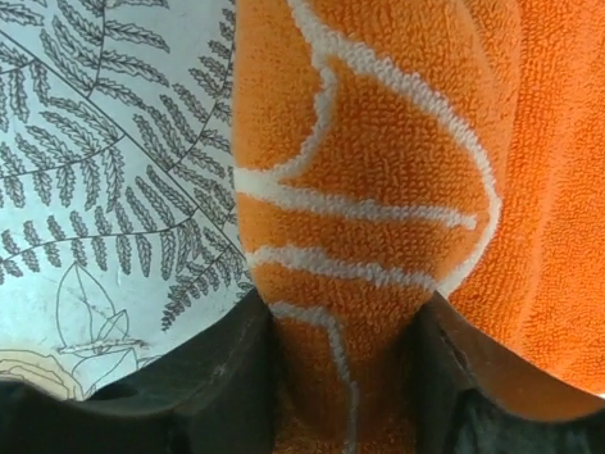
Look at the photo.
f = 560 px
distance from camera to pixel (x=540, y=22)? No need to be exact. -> approx. 13 cm
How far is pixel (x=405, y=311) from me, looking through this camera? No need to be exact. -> approx. 12 cm
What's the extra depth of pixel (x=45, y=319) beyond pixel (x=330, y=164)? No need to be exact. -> approx. 3 cm
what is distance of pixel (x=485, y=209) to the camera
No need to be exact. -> approx. 12 cm
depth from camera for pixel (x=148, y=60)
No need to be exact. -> approx. 13 cm
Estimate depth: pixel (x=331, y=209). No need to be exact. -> approx. 11 cm
